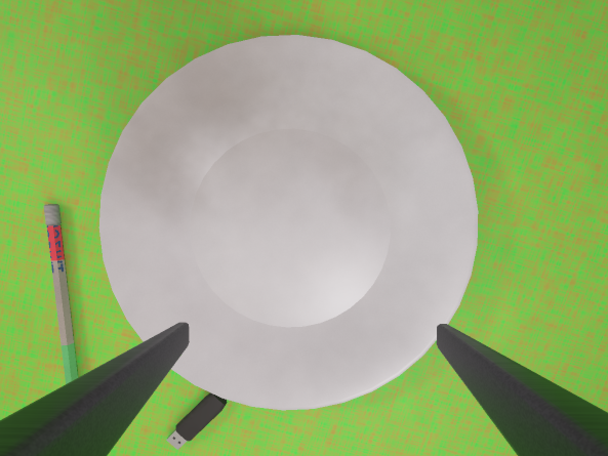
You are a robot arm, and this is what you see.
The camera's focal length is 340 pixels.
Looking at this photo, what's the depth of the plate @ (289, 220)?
238 millimetres
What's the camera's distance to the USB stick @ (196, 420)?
253 millimetres
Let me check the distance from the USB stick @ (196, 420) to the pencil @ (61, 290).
136 millimetres
